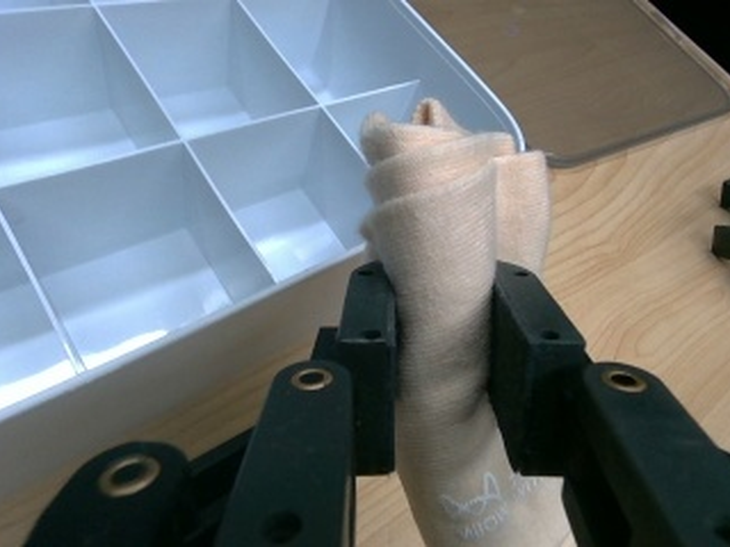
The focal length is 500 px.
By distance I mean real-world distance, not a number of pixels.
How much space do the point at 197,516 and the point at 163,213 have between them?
16.9 cm

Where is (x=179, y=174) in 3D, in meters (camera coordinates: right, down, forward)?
(-0.072, -0.039, 0.196)

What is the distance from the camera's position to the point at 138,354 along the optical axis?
0.121m

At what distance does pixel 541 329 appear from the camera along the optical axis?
0.074 meters

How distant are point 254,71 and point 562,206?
0.662 feet

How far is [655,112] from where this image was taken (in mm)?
405

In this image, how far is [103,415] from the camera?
148mm

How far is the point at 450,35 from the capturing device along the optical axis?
0.376 metres

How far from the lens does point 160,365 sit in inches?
5.39

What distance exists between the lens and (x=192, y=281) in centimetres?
21.5

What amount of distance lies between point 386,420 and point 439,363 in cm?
1.7

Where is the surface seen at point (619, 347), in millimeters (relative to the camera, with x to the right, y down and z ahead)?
(141, 41, 266)

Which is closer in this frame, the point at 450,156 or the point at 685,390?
the point at 450,156

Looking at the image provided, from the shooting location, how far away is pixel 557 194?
31.7 centimetres

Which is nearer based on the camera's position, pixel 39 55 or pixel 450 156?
pixel 450 156

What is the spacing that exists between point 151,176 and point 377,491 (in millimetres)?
149

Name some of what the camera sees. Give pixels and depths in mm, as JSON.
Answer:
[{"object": "rolled sock", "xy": [452, 283], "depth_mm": 86}]

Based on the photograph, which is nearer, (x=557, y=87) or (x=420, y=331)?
(x=420, y=331)
